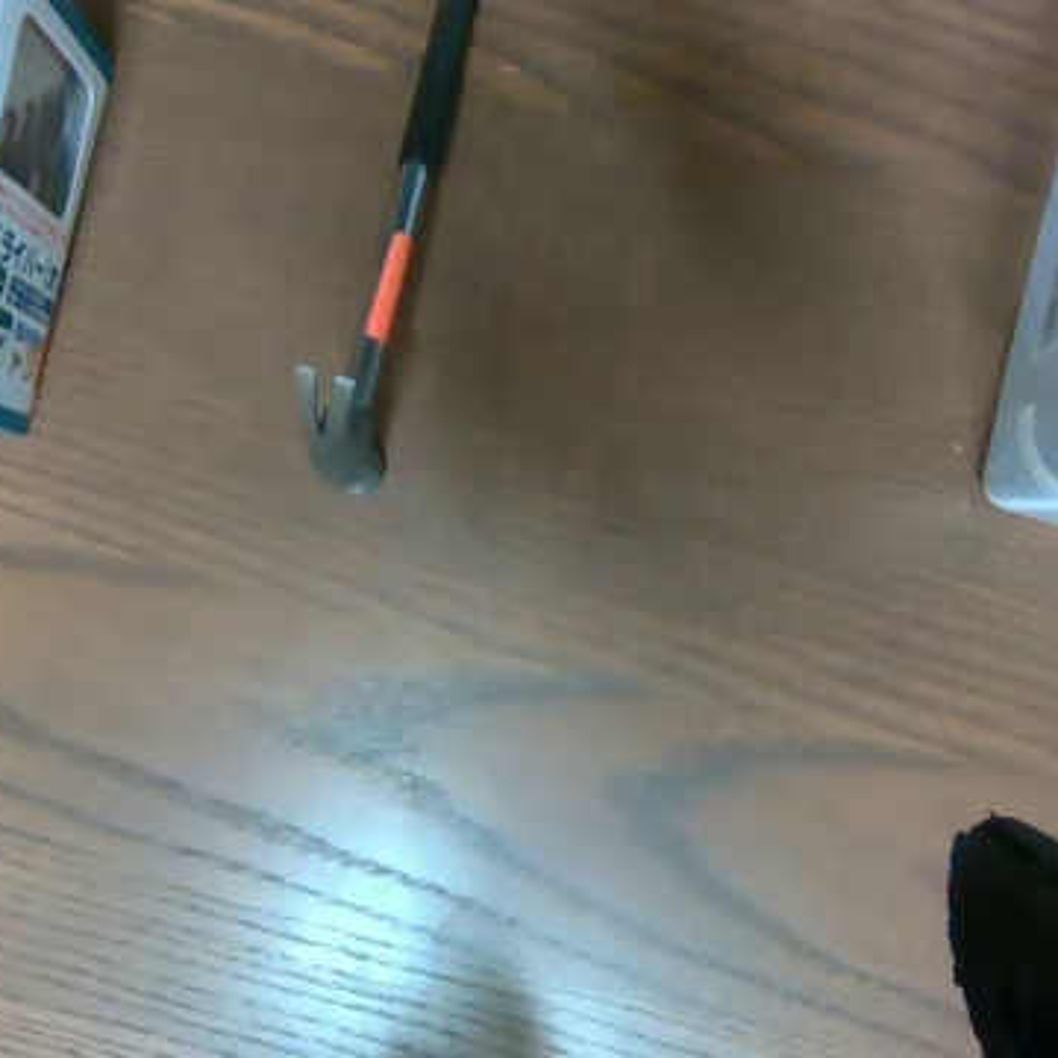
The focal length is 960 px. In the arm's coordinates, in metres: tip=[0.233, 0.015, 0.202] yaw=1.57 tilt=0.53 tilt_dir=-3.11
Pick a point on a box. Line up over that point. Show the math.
Box: pixel (7, 69)
Spot straight below the gripper: (488, 686)
Error right in the image: about -0.134 m
Error up in the image: about 0.172 m
Image right, in the arm's axes = (cos(yaw), sin(yaw)) = (cos(1.57), sin(1.57)) = (0.001, 1.000)
Image up, in the arm's axes = (-sin(yaw), cos(yaw)) = (-1.000, 0.001)
Move = error right * image right + error up * image up = -0.134 * (0.001, 1.000) + 0.172 * (-1.000, 0.001) = (-0.172, -0.134) m
Goal = tip + move = (0.233, 0.015) + (-0.172, -0.134) = (0.061, -0.119) m
Distance to move = sqrt((-0.172)^2 + (-0.134)^2) = 0.218 m
Lined up already (within 0.02 m)? 0.218 >= 0.02, so no
